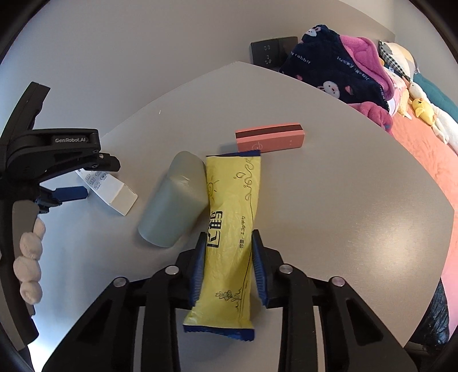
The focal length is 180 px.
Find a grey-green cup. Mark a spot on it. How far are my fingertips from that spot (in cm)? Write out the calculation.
Where the fingertips would meet: pixel (231, 241), depth ≈ 12.9 cm
Grey-green cup: pixel (175, 203), depth ≈ 10.6 cm
Forward = object depth − fingertip depth = 10.6 − 12.9 = -2.3 cm
Right of the fingertips ≈ -3.5 cm
Down from the fingertips ≈ -3.0 cm
Distance = √(forward² + right² + down²) = √((-2.3)² + (-3.5)² + (-3.0)²) = 5.2 cm
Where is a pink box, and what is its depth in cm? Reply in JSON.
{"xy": [269, 140], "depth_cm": 15.1}
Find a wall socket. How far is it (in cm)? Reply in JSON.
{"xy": [266, 51], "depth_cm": 31.5}
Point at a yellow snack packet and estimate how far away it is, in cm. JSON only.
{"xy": [232, 200], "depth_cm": 12.1}
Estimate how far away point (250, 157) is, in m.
0.141
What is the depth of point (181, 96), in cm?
25.6
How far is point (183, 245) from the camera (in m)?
0.134
